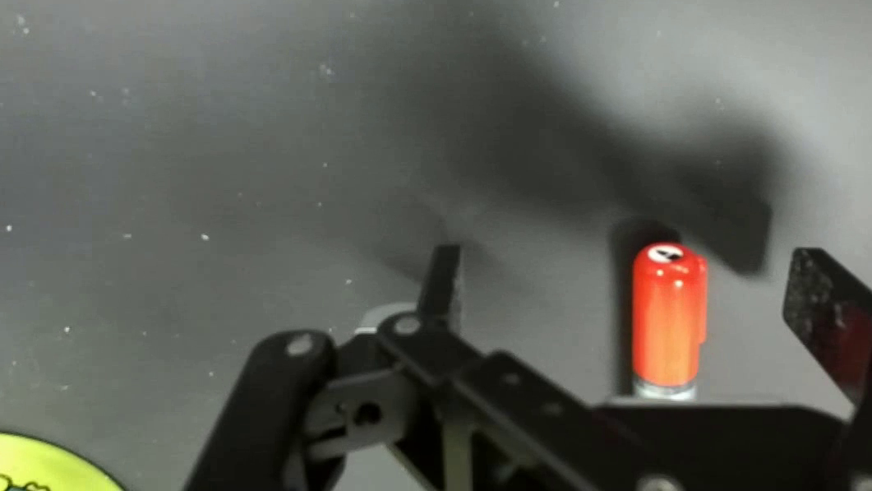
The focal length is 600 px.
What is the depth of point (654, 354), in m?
0.17
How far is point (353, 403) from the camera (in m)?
0.11
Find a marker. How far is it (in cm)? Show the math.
Location: (667, 266)
Edges: (633, 321), (705, 321)
Apparent size = 705 - 633 = 72 px
Actual size ~ 2.0 cm
Depth = focal length * actual size / apparent size = 600 * 2.0 / 72 = 16.7 cm
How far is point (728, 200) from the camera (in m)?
0.17
